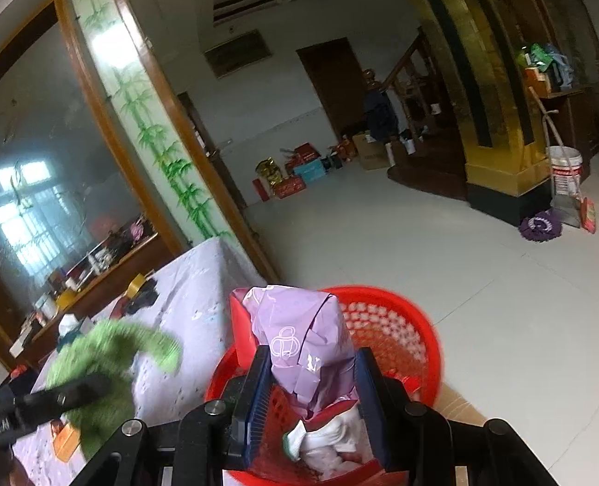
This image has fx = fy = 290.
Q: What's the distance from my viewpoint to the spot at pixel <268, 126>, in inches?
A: 166.7 inches.
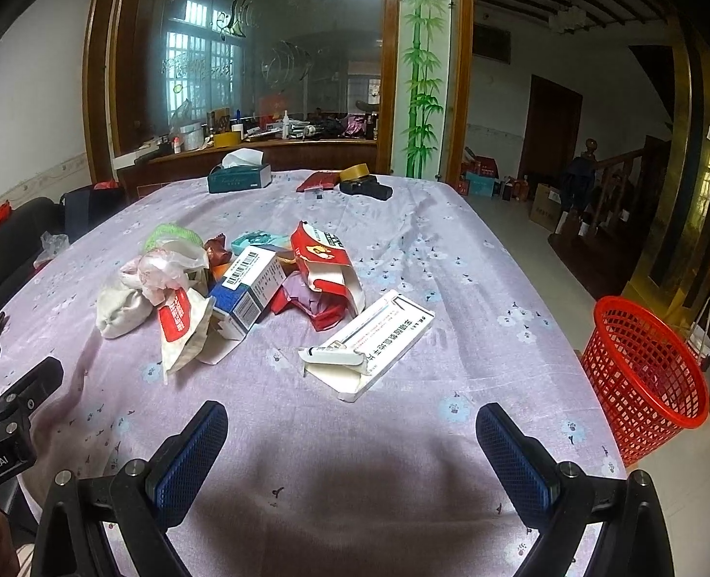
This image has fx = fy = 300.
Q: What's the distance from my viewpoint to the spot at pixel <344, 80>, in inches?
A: 37.0 inches.
